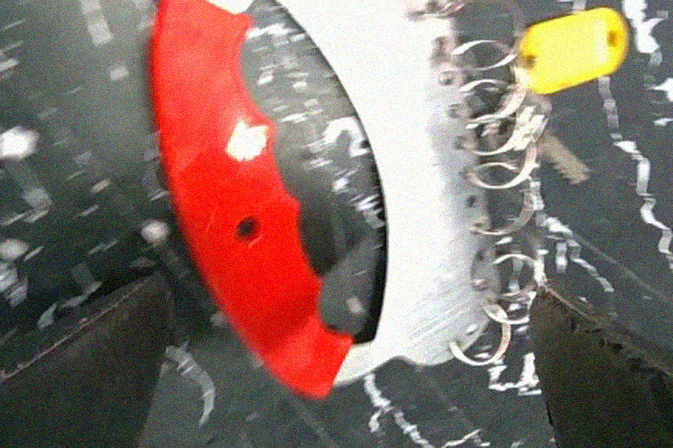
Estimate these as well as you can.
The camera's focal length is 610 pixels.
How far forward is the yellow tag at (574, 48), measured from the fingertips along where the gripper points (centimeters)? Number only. 8.7
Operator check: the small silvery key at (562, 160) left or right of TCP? right
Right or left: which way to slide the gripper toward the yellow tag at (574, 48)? right
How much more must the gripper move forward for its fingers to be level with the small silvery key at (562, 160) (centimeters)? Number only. 7.1
